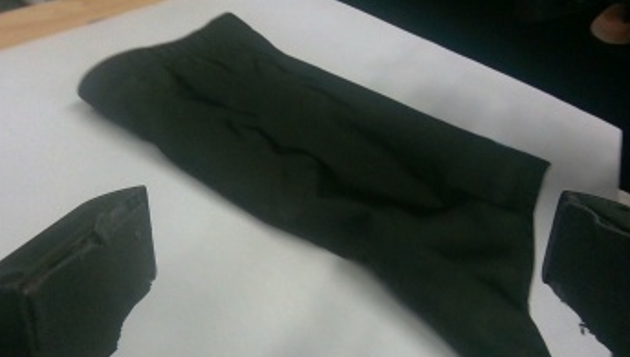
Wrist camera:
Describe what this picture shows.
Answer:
A dark, wrinkled piece of fabric lies on a white surface, with two dark gripper fingers at the lower left and right edges.
Taking depth into account, what's the distance between point (61,182) and point (255,207) in millimeters?
Answer:
124 millimetres
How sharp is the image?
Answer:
It is somewhat soft and blurry, with little fine detail visible.
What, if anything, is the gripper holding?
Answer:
Nothing; its jaws are open.
